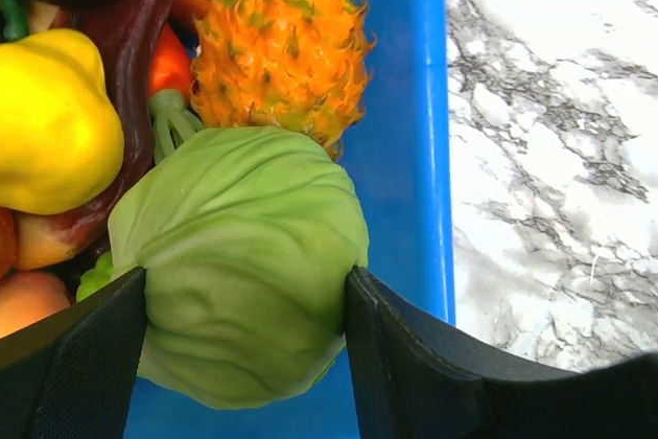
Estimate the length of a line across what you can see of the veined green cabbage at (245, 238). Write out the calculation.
Real span ~ 8.9 cm
Endpoints: (179, 392), (291, 132)
Span in pixels = sqrt((291 - 179)**2 + (392 - 132)**2) = 283 px
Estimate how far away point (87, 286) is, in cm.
23.0
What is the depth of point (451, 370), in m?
0.066
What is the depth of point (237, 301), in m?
0.123
